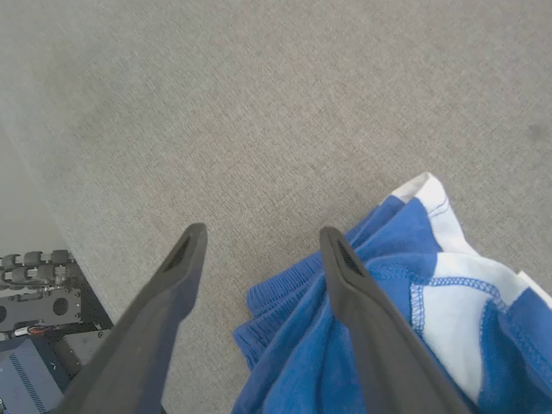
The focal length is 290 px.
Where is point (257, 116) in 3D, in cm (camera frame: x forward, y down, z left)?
(20.9, -6.5, 1.3)

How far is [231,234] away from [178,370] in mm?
96

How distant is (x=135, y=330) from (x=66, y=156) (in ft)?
0.740

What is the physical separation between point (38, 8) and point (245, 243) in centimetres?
30.7

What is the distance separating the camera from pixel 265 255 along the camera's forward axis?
191 millimetres

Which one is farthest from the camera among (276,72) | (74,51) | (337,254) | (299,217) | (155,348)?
(74,51)

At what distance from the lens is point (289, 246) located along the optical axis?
19.1cm

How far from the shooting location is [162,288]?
0.075m

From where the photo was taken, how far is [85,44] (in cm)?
23.9

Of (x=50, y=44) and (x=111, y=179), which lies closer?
(x=111, y=179)

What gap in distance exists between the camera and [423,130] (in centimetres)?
20.0

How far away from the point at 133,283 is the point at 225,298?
6.9 centimetres

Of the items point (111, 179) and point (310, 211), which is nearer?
point (310, 211)

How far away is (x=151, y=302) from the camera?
0.071 meters

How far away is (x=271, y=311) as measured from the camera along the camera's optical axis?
17.7 centimetres

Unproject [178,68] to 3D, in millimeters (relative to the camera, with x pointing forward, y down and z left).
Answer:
(223, -108, 76)

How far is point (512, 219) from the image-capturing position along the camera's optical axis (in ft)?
0.607

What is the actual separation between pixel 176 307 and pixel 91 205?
184 mm

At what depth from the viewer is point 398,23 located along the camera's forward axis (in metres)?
0.221

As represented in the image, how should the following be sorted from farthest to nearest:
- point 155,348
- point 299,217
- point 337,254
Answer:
point 299,217 > point 337,254 > point 155,348

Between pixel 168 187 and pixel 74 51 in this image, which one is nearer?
pixel 168 187

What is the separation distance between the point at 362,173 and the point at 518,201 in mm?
94

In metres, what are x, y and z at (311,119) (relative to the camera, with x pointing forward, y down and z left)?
(0.206, -0.061, -0.025)
